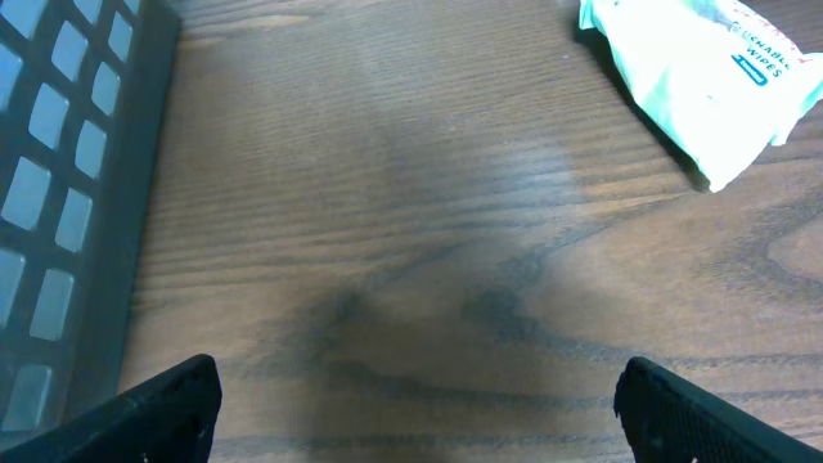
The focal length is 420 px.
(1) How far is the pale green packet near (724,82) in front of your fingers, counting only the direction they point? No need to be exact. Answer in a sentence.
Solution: Moving straight along its axis, the tool tip reaches the level of the pale green packet near (724,82) after 0.12 meters.
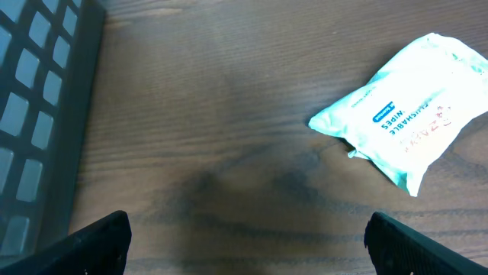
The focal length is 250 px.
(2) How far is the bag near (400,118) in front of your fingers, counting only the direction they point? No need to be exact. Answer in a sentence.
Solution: Moving straight along its axis, the tool tip reaches the level of the bag near (400,118) after 0.08 meters.
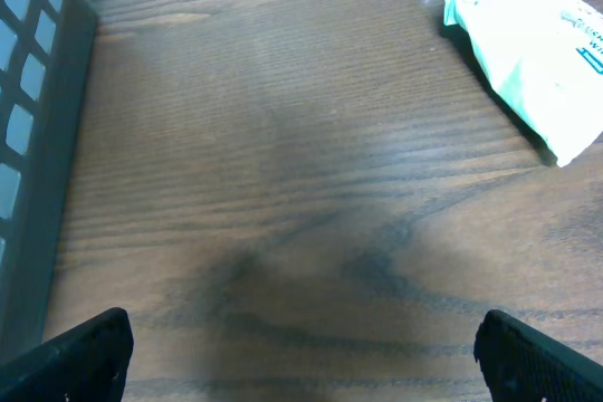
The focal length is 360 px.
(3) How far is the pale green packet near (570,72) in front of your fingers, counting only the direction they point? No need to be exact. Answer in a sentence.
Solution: Moving straight along its axis, the tool tip reaches the level of the pale green packet near (570,72) after 0.12 meters.
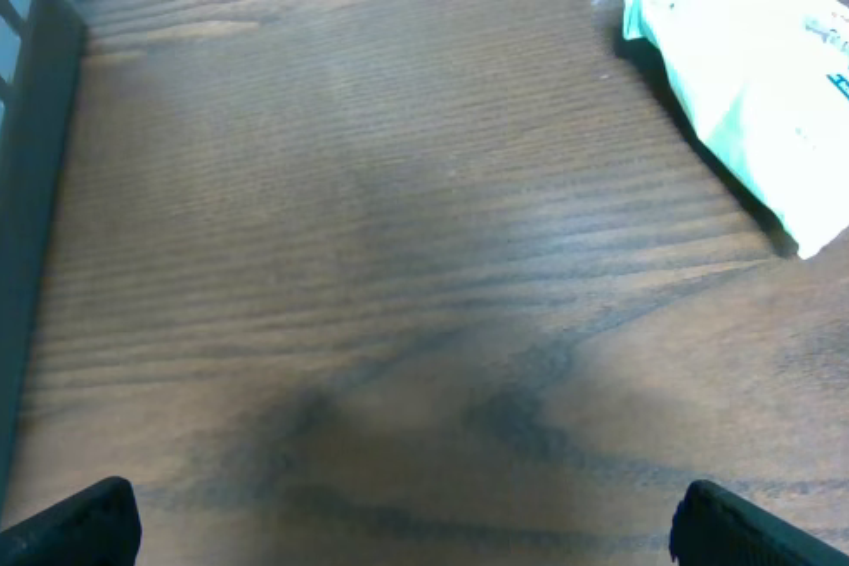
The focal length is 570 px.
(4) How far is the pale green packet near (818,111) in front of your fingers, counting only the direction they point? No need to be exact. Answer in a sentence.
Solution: Moving straight along its axis, the tool tip reaches the level of the pale green packet near (818,111) after 0.12 meters.
